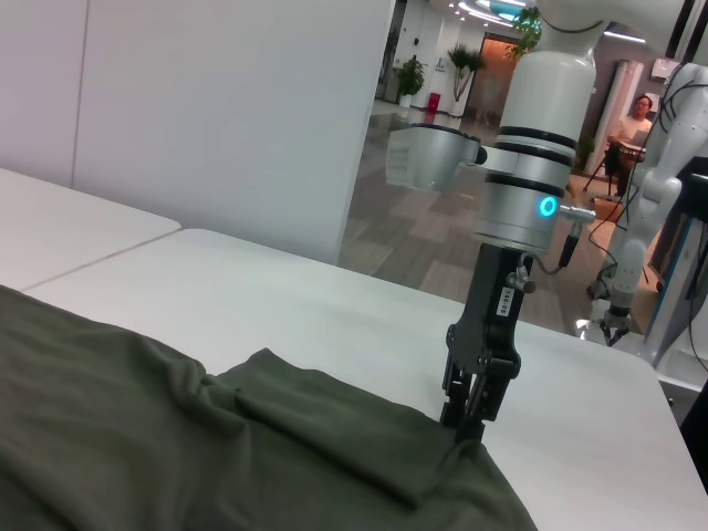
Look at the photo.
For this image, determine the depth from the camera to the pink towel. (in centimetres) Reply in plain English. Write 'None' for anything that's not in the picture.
None
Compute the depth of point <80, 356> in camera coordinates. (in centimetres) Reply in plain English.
Its depth is about 51cm.
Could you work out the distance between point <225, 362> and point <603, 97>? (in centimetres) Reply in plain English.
Roughly 676cm.
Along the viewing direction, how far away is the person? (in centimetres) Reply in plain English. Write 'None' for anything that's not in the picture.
Depth: 590cm.
